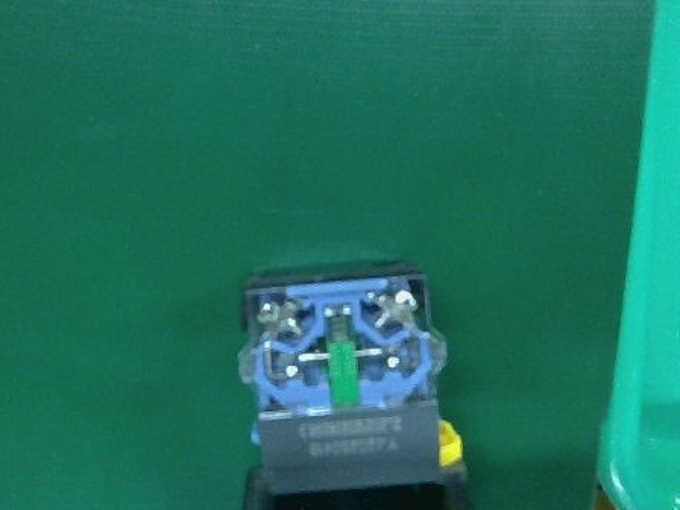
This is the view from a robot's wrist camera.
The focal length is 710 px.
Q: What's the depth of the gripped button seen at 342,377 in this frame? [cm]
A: approximately 13.6 cm
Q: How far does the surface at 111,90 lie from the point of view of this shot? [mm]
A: approximately 138 mm
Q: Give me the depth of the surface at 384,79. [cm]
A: approximately 14.4 cm
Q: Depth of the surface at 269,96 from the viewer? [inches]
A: approximately 5.6 in
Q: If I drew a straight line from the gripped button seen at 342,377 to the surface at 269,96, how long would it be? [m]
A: approximately 0.058 m
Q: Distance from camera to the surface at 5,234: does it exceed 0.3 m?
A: nope
